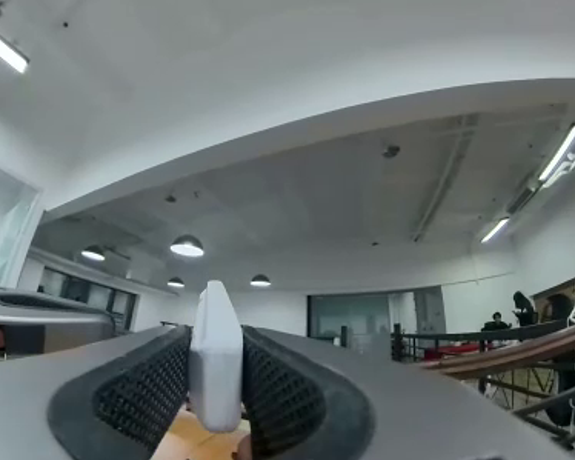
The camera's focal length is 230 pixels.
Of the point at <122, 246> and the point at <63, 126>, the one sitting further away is the point at <122, 246>.
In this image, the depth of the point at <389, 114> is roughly 4.8 feet.
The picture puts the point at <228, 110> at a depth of 5.9 feet.
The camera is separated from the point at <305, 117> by 4.9 feet.
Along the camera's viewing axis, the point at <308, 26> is 6.6 feet out.
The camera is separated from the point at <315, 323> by 24.4 feet.
